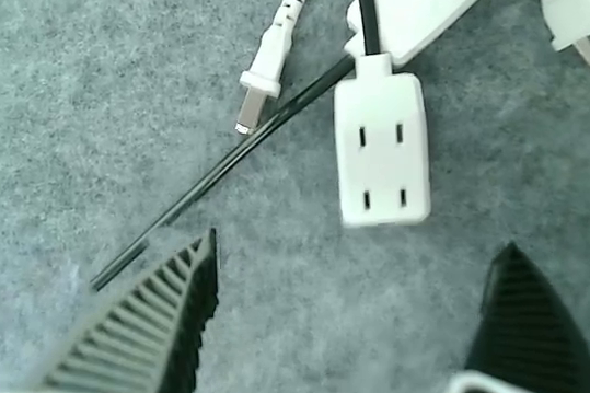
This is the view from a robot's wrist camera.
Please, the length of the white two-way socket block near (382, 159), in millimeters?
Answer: About 56 millimetres.
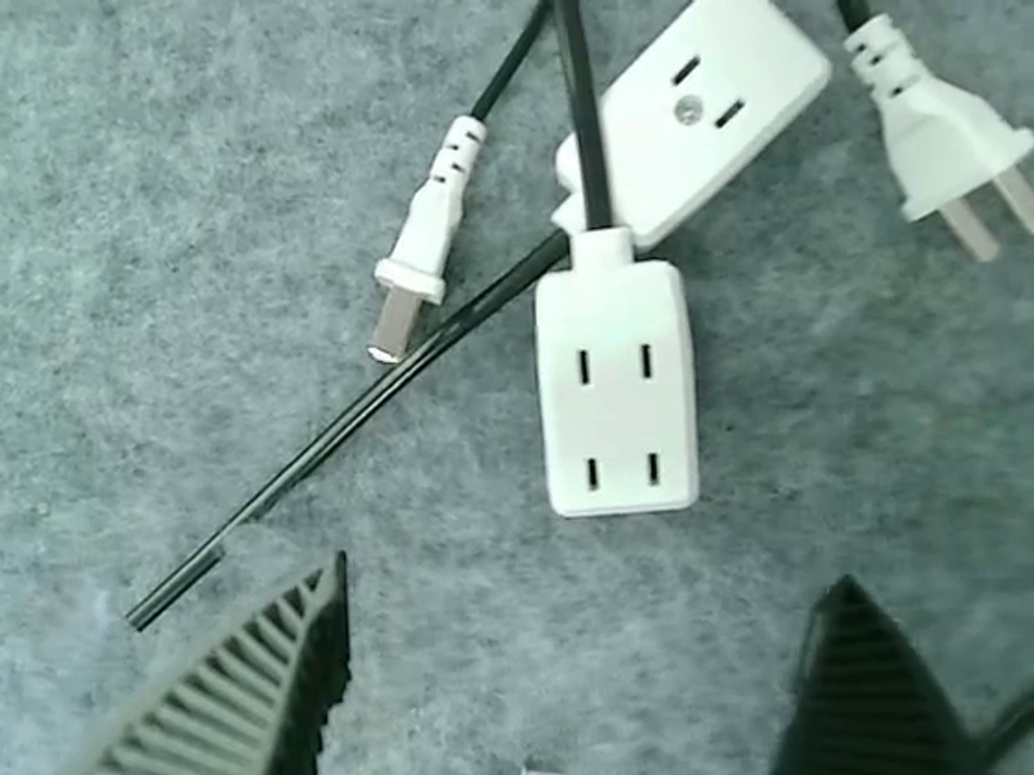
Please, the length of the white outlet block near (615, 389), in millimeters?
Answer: About 55 millimetres.
